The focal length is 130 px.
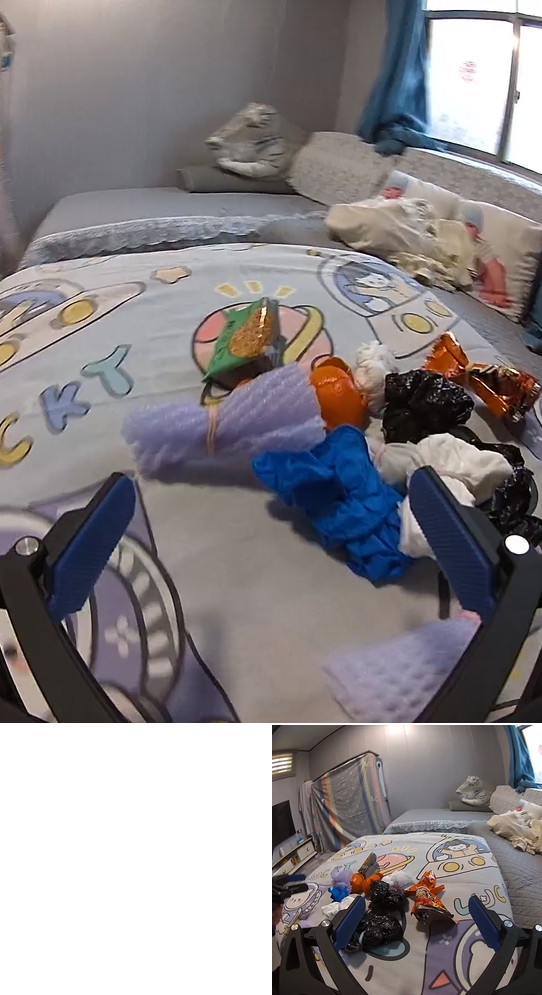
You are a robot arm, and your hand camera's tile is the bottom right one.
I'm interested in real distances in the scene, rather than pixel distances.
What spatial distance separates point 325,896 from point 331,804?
2.276 metres

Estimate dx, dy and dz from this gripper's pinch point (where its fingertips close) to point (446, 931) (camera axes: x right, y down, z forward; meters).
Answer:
(0.052, 0.084, 0.056)

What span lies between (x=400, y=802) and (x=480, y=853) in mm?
2154

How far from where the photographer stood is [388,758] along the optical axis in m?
1.789

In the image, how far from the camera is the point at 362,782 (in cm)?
164.4

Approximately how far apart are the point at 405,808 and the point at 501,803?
1.677 m

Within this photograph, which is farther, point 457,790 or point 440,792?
point 440,792

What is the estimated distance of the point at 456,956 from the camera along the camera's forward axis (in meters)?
0.138

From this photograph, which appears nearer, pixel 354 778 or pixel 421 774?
pixel 354 778

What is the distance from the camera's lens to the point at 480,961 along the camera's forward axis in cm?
11.9

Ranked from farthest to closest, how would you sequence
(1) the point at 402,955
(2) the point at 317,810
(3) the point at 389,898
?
1. (2) the point at 317,810
2. (3) the point at 389,898
3. (1) the point at 402,955

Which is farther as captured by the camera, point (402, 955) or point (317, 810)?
point (317, 810)

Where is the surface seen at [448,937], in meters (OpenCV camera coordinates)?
(0.065, 0.126, 0.172)

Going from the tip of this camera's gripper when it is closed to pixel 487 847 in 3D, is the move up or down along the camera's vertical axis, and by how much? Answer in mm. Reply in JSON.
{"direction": "up", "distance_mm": 87}

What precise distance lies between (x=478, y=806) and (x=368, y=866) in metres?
1.994

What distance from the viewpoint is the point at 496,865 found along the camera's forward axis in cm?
33.2

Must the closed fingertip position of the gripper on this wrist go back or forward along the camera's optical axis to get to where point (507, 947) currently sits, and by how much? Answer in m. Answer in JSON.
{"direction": "back", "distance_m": 0.091}

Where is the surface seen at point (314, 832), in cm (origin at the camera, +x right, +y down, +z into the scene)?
(-216.7, -61.6, 233.1)

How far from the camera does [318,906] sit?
28.0cm

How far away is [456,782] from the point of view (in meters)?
1.798

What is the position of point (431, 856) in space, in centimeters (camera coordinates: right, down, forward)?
(8.1, -1.3, 41.8)

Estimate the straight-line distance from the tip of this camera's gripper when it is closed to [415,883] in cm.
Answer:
19.2

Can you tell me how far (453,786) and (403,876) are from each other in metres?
2.178

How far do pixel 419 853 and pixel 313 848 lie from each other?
3.112m

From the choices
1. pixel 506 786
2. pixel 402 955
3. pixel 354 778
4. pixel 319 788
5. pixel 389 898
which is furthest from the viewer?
pixel 319 788

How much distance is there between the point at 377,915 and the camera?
0.753 feet

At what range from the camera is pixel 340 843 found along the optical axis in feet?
7.463
